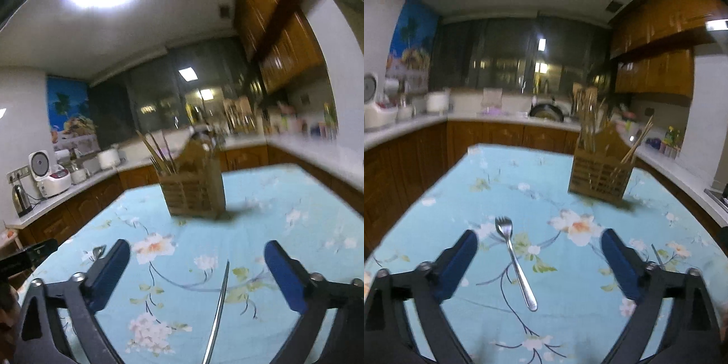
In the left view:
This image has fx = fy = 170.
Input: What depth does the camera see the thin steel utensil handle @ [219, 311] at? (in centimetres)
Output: 16.2 centimetres
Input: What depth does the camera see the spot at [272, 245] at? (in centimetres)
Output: 8.6 centimetres
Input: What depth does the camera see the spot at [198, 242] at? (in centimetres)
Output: 31.6 centimetres
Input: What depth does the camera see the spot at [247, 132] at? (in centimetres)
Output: 161.0 centimetres
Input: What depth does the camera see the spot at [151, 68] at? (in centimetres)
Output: 195.9 centimetres
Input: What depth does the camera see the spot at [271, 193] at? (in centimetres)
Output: 42.6 centimetres
